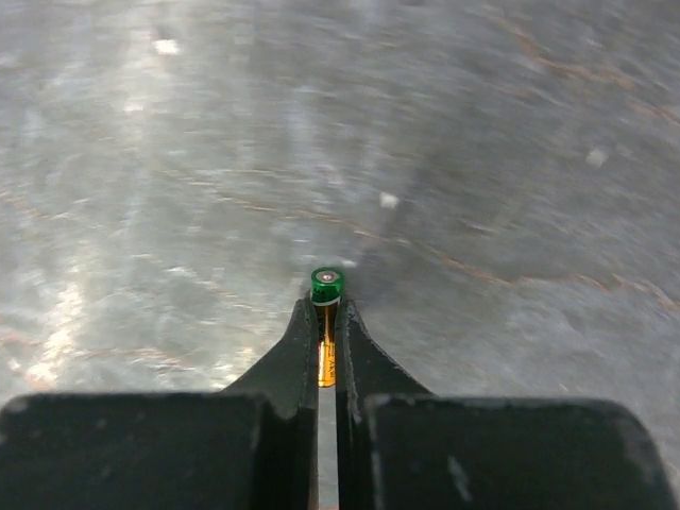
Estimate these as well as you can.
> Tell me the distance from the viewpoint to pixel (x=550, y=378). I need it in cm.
about 16.3 cm
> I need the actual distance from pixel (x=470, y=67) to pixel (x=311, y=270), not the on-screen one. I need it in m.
about 0.074 m
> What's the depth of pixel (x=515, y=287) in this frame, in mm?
about 146 mm
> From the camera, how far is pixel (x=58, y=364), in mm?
about 172 mm
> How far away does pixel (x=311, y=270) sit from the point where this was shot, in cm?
about 14.7 cm
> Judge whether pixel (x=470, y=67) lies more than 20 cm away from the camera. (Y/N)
N
